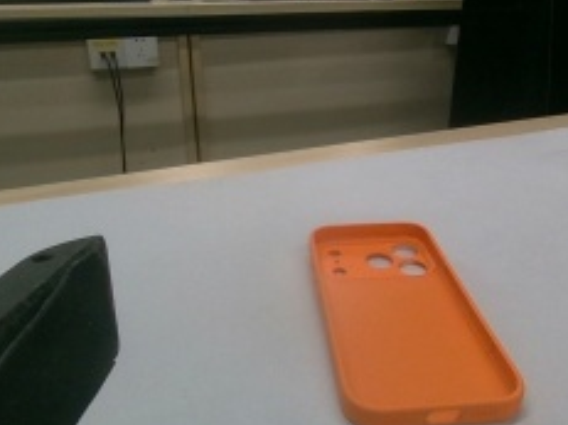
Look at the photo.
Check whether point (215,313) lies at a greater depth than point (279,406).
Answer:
yes
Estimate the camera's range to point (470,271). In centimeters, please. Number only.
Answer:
30.4
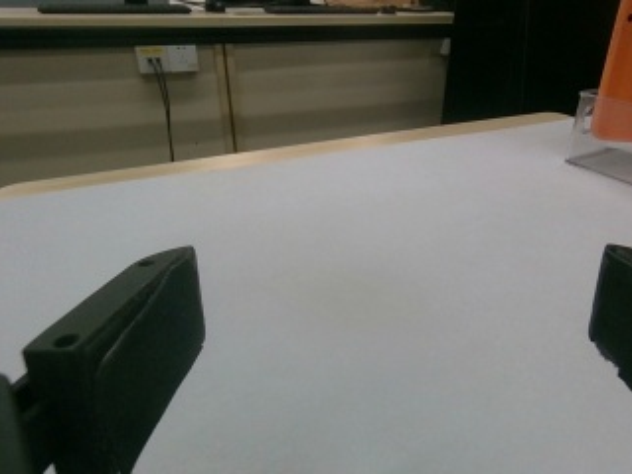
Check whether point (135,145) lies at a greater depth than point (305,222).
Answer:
yes
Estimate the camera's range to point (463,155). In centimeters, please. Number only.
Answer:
45.2
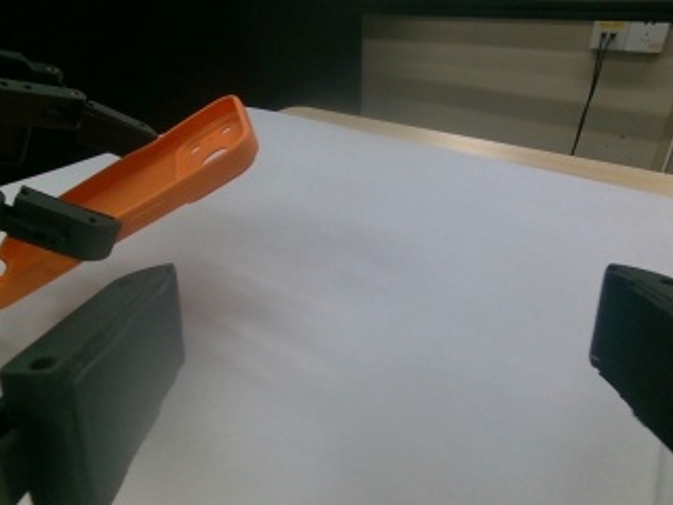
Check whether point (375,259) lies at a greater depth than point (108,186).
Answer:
yes
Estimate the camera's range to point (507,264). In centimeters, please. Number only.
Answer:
29.0
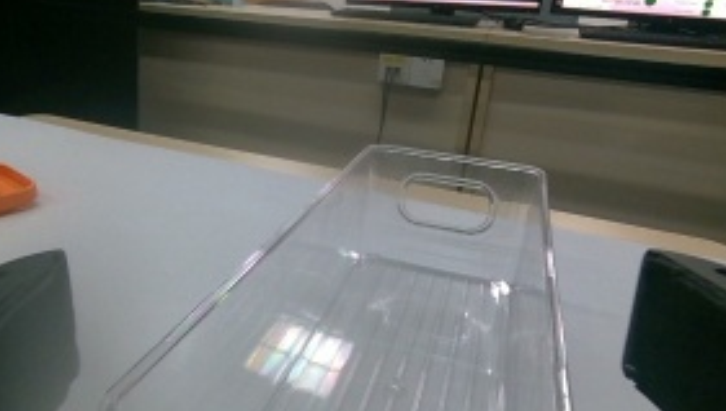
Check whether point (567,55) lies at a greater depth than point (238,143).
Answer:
no
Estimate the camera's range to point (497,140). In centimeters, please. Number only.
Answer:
152.2
